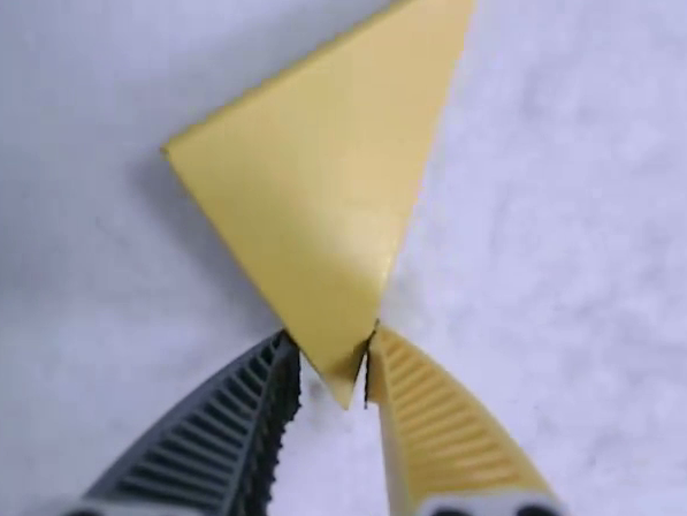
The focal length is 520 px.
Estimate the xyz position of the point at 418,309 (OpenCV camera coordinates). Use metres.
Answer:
(0.018, 0.012, 0.126)

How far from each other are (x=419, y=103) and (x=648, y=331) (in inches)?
3.14

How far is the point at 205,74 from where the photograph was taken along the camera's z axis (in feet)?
0.35

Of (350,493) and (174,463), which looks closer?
(174,463)

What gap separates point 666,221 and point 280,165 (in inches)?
3.44

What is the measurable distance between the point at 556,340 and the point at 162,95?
0.11 metres

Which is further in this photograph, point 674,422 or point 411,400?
point 674,422

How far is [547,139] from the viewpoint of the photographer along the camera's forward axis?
112 millimetres

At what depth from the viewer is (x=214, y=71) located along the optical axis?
10.7cm

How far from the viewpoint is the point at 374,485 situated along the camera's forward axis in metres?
0.14

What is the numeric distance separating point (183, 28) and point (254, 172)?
0.107 feet

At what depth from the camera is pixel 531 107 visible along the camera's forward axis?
0.11 meters

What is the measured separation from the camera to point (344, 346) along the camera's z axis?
119 mm

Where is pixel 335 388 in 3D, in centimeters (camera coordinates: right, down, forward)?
(-0.2, 3.1, 12.2)

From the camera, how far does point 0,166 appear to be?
11.4 cm

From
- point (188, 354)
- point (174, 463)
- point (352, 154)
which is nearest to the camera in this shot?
point (174, 463)

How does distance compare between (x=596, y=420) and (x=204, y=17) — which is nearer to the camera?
(x=204, y=17)

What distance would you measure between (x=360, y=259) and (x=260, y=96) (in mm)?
40

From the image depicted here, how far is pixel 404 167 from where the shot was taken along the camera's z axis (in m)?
0.11

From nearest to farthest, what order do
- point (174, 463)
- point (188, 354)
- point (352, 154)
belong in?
1. point (174, 463)
2. point (352, 154)
3. point (188, 354)

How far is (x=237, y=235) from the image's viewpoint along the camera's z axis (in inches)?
4.19

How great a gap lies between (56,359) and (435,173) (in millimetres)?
103

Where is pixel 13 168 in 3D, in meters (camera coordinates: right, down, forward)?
(-0.073, -0.020, 0.114)
